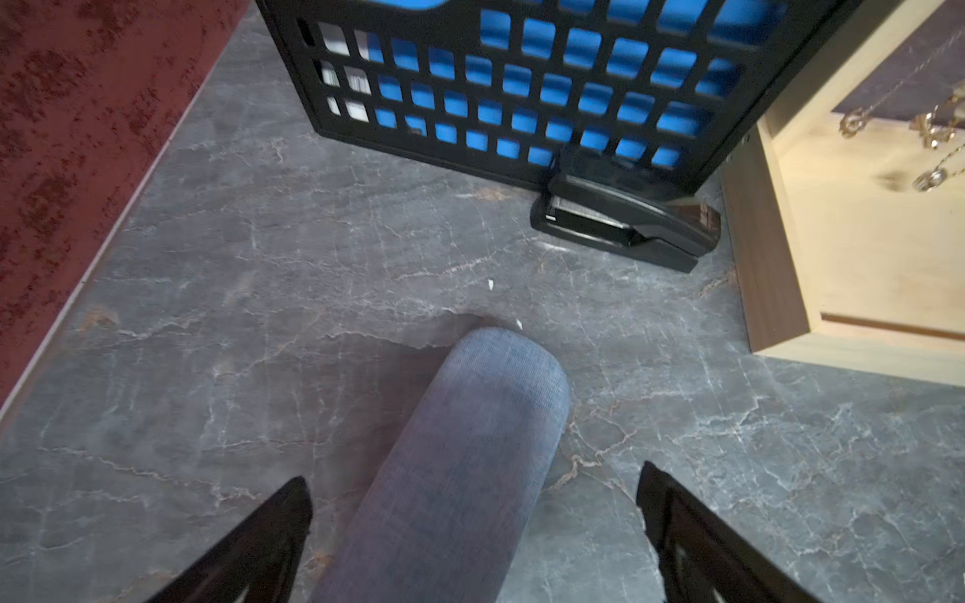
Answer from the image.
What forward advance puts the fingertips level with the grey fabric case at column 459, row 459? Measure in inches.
1.2 inches
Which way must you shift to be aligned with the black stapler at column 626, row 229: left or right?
right
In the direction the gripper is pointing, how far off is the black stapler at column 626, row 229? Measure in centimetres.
13.9 centimetres
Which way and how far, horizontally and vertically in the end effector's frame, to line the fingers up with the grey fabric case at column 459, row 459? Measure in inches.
0.3 inches to the left / 1.0 inches down
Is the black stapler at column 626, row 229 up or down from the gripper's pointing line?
up
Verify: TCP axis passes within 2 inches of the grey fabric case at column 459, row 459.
yep
